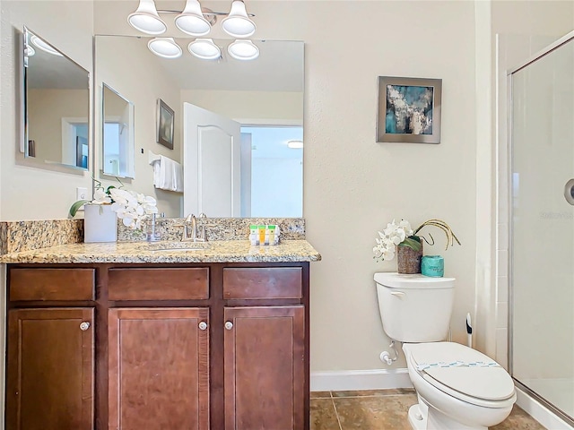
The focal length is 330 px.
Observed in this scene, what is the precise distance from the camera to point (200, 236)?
5.93 feet

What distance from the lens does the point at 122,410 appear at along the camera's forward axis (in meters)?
1.29

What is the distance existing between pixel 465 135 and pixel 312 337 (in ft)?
4.87

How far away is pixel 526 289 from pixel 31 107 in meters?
2.58

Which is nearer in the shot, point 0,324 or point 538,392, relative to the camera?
point 0,324

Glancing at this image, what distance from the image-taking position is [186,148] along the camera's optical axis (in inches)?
73.7

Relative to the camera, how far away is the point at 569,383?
64.6 inches

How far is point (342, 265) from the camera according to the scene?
189 cm

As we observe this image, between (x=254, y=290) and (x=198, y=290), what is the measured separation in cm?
22

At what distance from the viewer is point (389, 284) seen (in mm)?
1721

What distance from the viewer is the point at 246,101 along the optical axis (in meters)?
1.88

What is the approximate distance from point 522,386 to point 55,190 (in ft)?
8.43

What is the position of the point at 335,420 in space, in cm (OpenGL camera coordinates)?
(24, -103, -163)

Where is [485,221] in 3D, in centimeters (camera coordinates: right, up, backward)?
(113, -4, -185)

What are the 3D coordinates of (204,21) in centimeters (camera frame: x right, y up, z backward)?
(-43, 102, -172)

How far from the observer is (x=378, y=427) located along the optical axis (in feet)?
5.20

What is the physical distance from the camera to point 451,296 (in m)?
1.70

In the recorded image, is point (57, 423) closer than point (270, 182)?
Yes

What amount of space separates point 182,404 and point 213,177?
44.6 inches

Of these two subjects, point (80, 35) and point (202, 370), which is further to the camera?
point (80, 35)

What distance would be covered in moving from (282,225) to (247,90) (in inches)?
31.7
